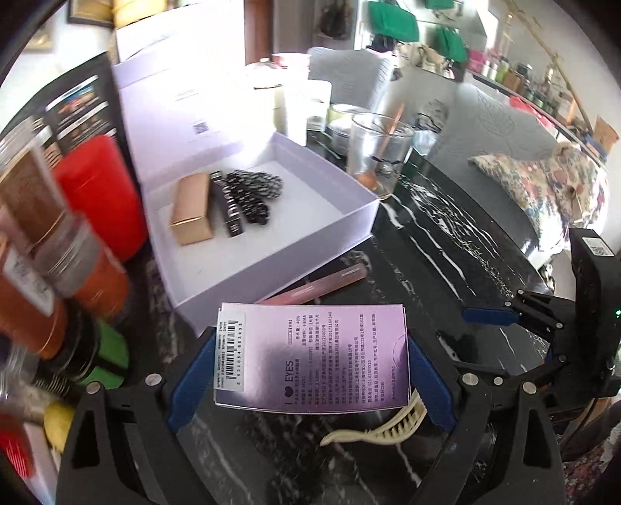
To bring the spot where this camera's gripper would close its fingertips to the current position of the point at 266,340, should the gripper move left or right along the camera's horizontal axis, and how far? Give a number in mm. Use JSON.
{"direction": "left", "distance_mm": 19}

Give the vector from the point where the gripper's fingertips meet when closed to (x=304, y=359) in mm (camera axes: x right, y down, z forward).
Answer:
(-2, 7, -33)

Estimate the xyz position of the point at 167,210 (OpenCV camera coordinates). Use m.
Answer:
(-0.207, -0.076, 0.298)

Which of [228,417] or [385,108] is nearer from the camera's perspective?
[228,417]

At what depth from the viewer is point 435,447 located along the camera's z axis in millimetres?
141

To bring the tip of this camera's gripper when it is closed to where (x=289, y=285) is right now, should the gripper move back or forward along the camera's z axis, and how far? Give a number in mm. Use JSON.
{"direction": "forward", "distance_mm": 107}

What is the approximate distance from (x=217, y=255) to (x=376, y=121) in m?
0.278

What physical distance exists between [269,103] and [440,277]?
395 mm

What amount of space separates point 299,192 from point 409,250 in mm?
167

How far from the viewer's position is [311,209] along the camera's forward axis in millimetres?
305

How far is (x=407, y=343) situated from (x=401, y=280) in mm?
159

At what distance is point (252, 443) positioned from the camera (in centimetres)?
14.8

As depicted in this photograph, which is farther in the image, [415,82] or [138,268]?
[415,82]

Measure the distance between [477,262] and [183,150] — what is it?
440 mm

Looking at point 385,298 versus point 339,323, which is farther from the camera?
point 385,298

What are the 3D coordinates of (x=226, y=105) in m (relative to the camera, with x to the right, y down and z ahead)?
(-0.132, -0.253, 0.305)

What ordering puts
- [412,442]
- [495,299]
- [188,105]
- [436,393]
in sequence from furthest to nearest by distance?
[188,105]
[495,299]
[412,442]
[436,393]

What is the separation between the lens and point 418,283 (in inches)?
9.66

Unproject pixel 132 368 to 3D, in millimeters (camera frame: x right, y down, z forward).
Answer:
(-175, 105, 171)

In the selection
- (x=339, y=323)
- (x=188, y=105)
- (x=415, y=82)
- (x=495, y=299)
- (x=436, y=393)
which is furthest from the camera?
(x=415, y=82)

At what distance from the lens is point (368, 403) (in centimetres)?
8.9

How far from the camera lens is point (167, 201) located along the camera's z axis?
0.986ft

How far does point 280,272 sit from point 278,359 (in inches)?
4.80

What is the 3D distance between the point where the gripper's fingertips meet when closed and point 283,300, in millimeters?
87

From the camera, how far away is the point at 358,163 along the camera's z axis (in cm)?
28.7

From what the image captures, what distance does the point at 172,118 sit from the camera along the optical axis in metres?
0.270

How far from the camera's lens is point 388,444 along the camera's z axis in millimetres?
148
